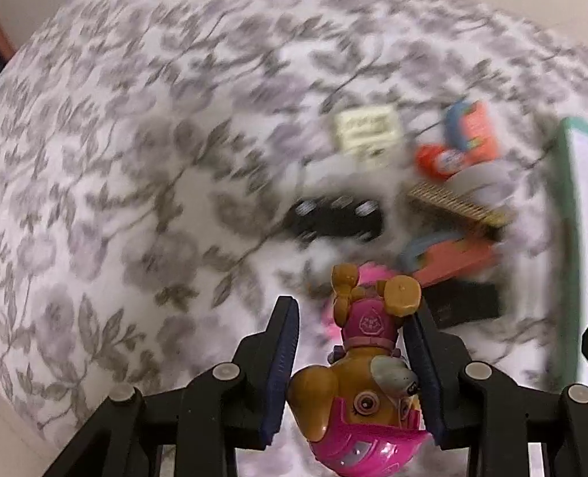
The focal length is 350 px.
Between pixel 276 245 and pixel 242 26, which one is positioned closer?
pixel 276 245

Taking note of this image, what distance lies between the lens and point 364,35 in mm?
346

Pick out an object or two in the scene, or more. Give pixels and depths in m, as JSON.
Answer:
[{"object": "comb", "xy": [460, 204], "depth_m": 0.235}, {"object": "floral bedspread", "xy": [81, 167], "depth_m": 0.321}]

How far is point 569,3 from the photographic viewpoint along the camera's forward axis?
0.297 m

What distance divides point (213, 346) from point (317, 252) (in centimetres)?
10.7

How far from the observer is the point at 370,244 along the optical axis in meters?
0.265

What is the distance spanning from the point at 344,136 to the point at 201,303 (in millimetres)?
174

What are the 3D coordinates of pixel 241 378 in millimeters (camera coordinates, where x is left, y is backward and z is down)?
(13, -77, 32)

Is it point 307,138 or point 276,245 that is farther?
point 307,138

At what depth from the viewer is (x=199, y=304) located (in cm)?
26.2

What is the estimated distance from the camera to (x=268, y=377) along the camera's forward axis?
3.11 inches

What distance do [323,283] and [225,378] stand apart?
0.610 feet

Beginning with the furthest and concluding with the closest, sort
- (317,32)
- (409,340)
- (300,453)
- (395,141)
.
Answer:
(317,32) → (395,141) → (300,453) → (409,340)

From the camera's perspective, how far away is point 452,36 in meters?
0.338

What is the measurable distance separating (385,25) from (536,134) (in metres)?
0.216

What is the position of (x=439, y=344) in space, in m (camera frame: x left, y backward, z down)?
(-0.037, -0.083, 0.028)

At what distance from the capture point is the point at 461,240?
240 mm

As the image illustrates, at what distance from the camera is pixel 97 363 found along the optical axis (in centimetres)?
25.2
